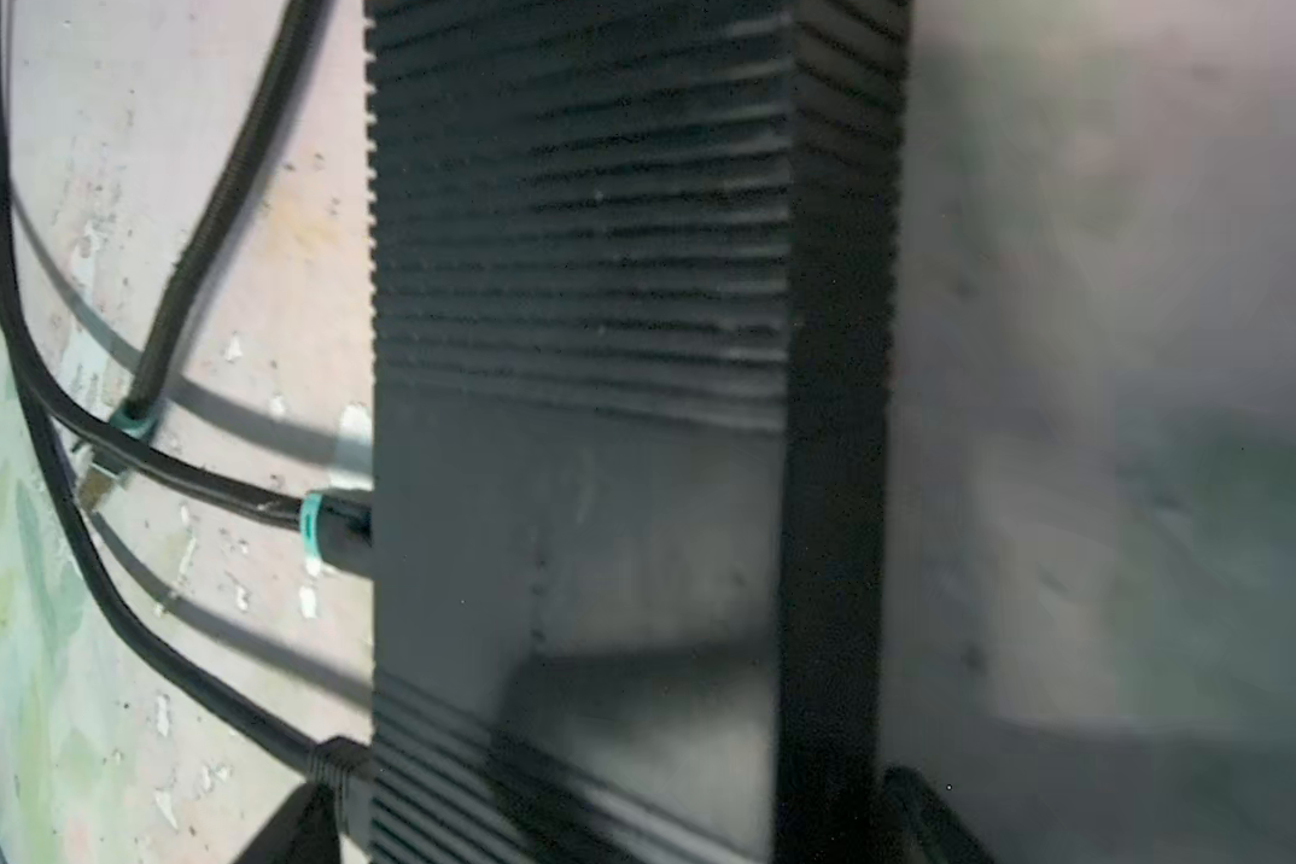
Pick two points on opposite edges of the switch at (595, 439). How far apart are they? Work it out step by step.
Actual size ≈ 6.5 cm
Edge pixels: (374, 439), (881, 439)
Apparent size = 881 - 374 = 507 px
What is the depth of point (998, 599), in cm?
8.8
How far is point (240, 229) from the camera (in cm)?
19.1
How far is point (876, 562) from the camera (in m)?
0.092
